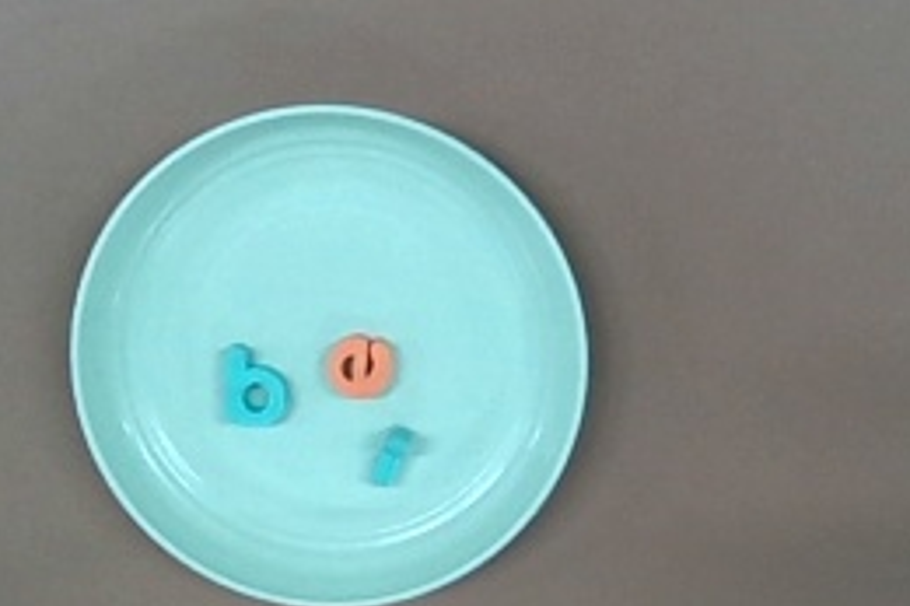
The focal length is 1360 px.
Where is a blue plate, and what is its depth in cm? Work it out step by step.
Pixel: (330, 320)
Edge pixels: (71, 357), (586, 357)
Span in the image = 586 - 71 = 515 px
True span ≈ 19.8 cm
Distance from the camera = focal length × true span / span in the image = 1360 × 19.8 / 515 = 52.3 cm
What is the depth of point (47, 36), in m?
0.524
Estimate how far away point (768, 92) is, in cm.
52.3
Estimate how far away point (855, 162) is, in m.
0.527
